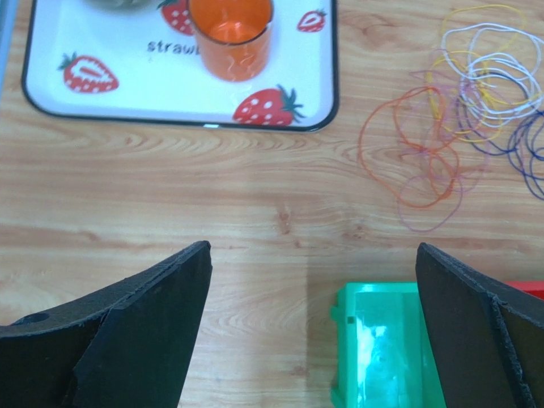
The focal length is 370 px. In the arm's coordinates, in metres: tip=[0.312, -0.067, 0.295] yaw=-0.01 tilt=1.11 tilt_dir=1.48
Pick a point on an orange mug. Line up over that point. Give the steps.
Orange mug: at (230, 21)
Where the gripper would land: (273, 278)
Error right in the picture ≈ -0.063 m
Error up in the picture ≈ 0.295 m
Picture right, in the arm's axes = (cos(yaw), sin(yaw)) = (cos(-0.01), sin(-0.01)) = (1.000, -0.010)
Picture up, in the arm's axes = (-sin(yaw), cos(yaw)) = (0.010, 1.000)
Move = error right · picture right + error up · picture up = -0.063 · (1.000, -0.010) + 0.295 · (0.010, 1.000) = (-0.060, 0.296) m
New position = tip + move = (0.312, -0.067) + (-0.060, 0.296) = (0.252, 0.229) m
Length of the move = √((-0.060)² + 0.296²) = 0.302 m
Lined up already (within 0.02 m)? 0.302 ≥ 0.02, so no
